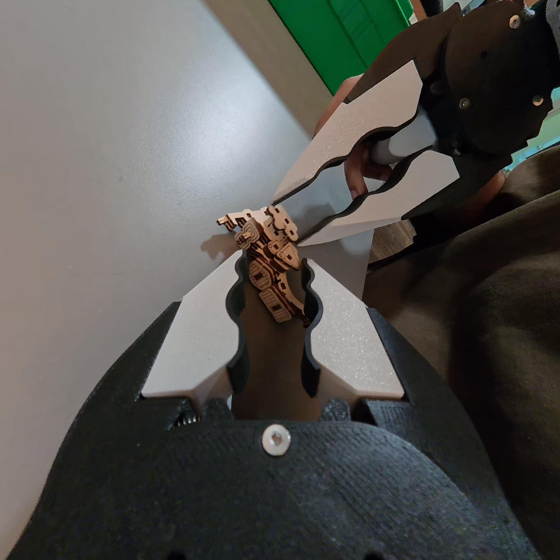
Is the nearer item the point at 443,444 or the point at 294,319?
the point at 443,444

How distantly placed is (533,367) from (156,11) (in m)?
0.354

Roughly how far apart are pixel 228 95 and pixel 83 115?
0.382 feet

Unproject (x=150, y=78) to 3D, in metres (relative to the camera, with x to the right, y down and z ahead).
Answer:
(-0.083, -0.128, 0.150)

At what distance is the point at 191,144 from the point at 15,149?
8.6 cm

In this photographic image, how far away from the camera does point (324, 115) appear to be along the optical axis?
0.159m

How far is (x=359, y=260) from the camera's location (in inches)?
10.13

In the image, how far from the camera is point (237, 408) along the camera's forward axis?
129 mm

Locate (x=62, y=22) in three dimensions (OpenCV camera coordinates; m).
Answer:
(-0.115, -0.136, 0.124)

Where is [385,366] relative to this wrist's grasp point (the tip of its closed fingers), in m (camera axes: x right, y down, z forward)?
(0.031, 0.040, -0.083)

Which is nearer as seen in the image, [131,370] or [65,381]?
[131,370]

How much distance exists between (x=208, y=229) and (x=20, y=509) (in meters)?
0.133

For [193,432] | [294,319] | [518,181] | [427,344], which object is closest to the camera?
[193,432]

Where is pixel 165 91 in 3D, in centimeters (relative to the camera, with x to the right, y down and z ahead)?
(-7.5, -12.4, 15.5)

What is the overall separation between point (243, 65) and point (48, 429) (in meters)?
0.290

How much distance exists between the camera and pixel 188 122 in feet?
0.525

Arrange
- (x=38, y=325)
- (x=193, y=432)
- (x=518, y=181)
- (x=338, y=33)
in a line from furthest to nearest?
(x=338, y=33) > (x=518, y=181) > (x=38, y=325) > (x=193, y=432)

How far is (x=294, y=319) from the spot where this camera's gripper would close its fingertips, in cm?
4.9

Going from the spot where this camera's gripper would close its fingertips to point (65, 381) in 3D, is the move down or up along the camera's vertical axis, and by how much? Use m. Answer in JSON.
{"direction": "down", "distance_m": 0.053}

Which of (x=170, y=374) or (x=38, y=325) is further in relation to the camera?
(x=38, y=325)

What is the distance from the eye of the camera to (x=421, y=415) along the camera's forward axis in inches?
2.30

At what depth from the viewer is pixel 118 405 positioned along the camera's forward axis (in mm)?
60

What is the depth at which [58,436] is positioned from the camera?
8.4 cm

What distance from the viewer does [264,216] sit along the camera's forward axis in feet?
0.510

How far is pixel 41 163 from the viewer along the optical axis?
103 mm

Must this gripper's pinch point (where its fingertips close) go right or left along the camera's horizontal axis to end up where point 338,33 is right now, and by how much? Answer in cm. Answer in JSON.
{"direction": "right", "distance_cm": 7.0}

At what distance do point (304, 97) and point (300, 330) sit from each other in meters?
0.275
